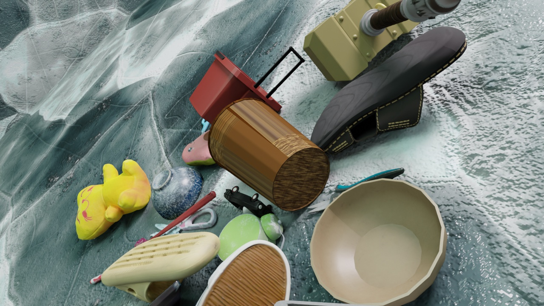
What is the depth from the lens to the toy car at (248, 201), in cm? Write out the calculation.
Opposite edges: (224, 193), (273, 213)
Real span across the line of sight ≈ 8.5 cm
Apparent span = √((273 − 224)² + (213 − 193)²) = 53 px
Focal length ≈ 390 px
Depth = focal length × real span ÷ apparent span = 390 × 8.5 ÷ 53 = 62.5 cm
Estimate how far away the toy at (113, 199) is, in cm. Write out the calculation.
Opposite edges: (75, 222), (147, 176)
Real span across the line of sight ≈ 18.7 cm
Apparent span = √((147 − 75)² + (222 − 176)²) = 85 px
Depth = focal length × real span ÷ apparent span = 390 × 18.7 ÷ 85 = 85.8 cm
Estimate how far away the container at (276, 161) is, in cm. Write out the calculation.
Opposite edges: (218, 115), (321, 193)
Real span across the line of sight ≈ 19.9 cm
Apparent span = √((321 − 218)² + (193 − 115)²) = 129 px
Depth = focal length × real span ÷ apparent span = 390 × 19.9 ÷ 129 = 60.2 cm
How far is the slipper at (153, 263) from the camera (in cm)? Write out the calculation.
Opposite edges: (121, 290), (209, 232)
Real span across the line of sight ≈ 16.4 cm
Apparent span = √((209 − 121)² + (290 − 232)²) = 105 px
Depth = focal length × real span ÷ apparent span = 390 × 16.4 ÷ 105 = 60.9 cm
